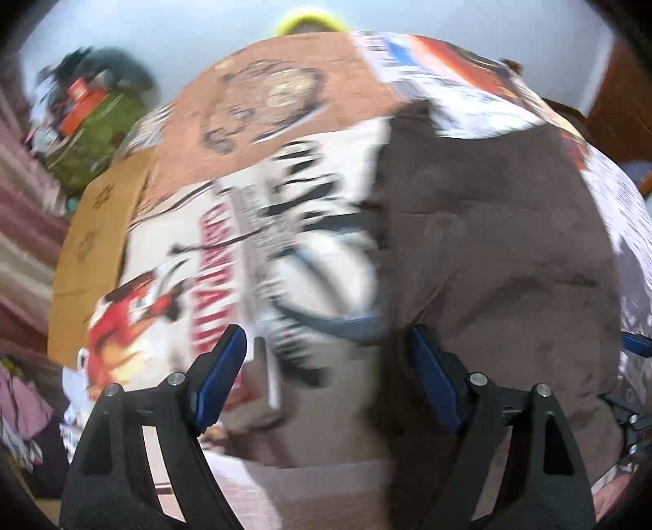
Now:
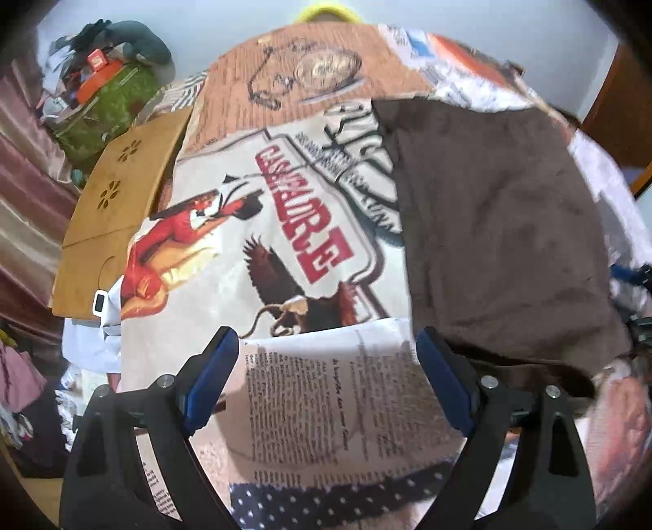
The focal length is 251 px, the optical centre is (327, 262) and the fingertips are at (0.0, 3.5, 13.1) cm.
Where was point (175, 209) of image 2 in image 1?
[120, 293]
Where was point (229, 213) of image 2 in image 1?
[159, 312]
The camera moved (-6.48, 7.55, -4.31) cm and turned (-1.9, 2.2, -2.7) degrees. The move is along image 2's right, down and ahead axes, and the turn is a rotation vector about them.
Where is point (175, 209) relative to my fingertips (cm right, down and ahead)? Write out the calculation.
In image 1: (120, 293)
Lens distortion: too large to triangulate
Depth ≈ 24.1 cm
Right of the camera ≈ -17.2 cm
Down from the camera ≈ -5.9 cm
From the fingertips = (right, down, depth) - fingertips = (-17.2, -5.9, 24.1) - (0.0, 3.5, 13.1) = (-17.2, -9.4, 11.0) cm
Would the fingertips close on that exact spot? no
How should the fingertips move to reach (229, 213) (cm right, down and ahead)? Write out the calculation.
In image 1: (159, 312)
Lens distortion: too large to triangulate
Depth ≈ 21.9 cm
Right of the camera ≈ -9.2 cm
Down from the camera ≈ -4.5 cm
From the fingertips = (right, down, depth) - fingertips = (-9.2, -4.5, 21.9) - (0.0, 3.5, 13.1) = (-9.2, -8.0, 8.8) cm
Would the fingertips close on that exact spot? no
